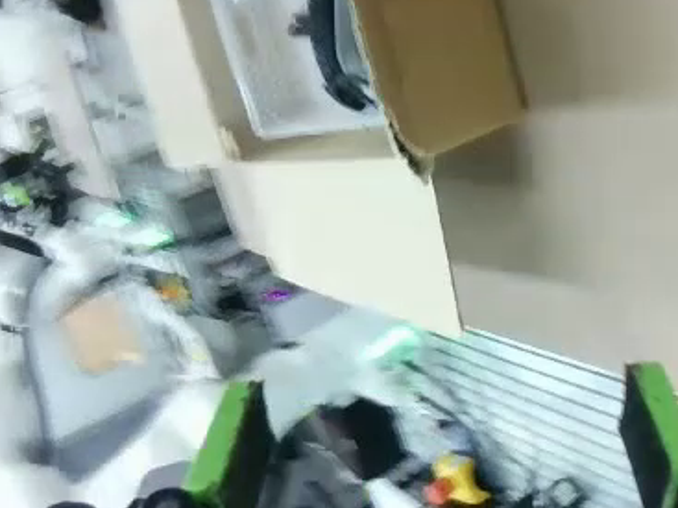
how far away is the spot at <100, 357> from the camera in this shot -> Roughly 121.8 inches.
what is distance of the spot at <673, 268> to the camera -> Depth: 16.1 inches.
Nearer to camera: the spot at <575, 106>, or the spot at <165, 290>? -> The nearer one is the spot at <575, 106>.
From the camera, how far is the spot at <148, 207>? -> 95.6 inches.
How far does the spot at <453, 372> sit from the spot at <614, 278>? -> About 22.4 inches.
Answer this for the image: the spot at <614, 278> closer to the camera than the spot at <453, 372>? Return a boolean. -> True
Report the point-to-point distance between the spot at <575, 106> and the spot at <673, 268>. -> roughly 5.1 inches
